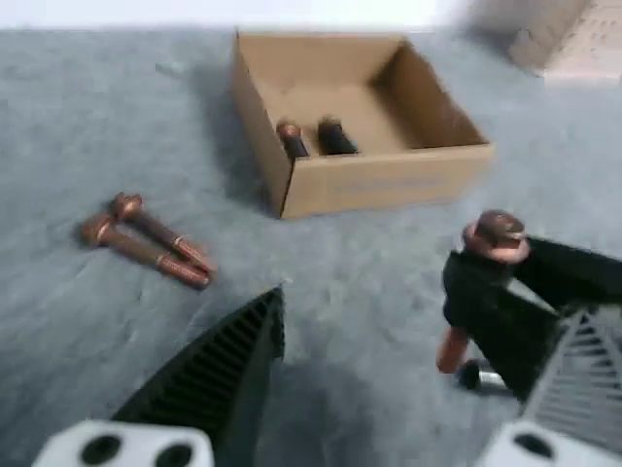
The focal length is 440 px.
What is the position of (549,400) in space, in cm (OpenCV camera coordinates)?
(4.4, 3.1, 8.1)

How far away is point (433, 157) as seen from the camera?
0.290 metres

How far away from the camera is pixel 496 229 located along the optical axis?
139 millimetres

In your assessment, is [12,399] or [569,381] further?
[12,399]

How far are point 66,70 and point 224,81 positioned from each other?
12.4 centimetres

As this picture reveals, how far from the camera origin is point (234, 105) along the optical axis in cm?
36.6

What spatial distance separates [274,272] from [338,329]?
0.170 ft

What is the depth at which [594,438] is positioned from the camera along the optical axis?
7.3 cm

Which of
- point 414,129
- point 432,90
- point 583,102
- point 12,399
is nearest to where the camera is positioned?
point 12,399

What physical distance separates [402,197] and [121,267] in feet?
0.632

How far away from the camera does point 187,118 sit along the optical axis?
34.3 centimetres

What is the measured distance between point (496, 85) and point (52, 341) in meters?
0.477

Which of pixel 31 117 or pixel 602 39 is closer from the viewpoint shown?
pixel 31 117

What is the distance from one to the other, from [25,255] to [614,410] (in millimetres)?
269

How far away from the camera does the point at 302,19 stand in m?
0.477

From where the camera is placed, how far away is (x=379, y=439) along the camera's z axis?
0.718 feet

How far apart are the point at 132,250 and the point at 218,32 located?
10.93 inches

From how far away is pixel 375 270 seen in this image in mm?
285

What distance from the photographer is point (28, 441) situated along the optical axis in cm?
18.8

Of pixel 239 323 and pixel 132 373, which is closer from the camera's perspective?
pixel 239 323

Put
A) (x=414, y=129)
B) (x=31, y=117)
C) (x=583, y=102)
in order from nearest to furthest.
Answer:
(x=31, y=117) → (x=414, y=129) → (x=583, y=102)

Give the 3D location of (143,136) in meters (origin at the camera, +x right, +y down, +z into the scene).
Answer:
(-0.123, -0.070, 0.320)

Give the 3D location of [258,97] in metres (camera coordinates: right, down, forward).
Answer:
(-0.037, -0.093, 0.301)
